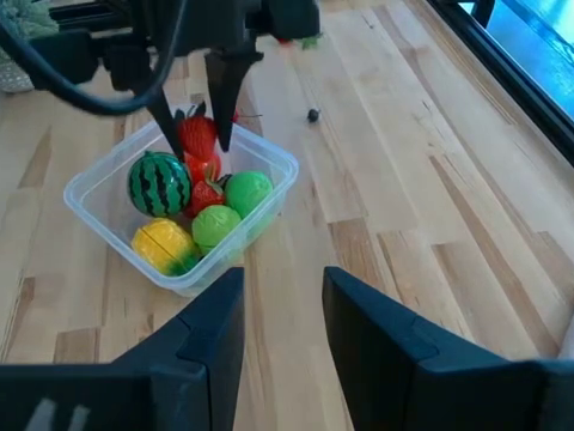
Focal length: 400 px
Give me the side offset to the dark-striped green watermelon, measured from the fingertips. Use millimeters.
Left by 101 mm
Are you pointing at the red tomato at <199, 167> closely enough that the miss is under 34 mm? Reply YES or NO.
NO
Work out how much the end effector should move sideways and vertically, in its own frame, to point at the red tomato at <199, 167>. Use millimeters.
Left by 63 mm, down by 33 mm
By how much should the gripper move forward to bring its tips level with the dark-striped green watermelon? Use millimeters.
263 mm
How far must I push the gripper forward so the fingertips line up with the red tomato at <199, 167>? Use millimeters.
271 mm
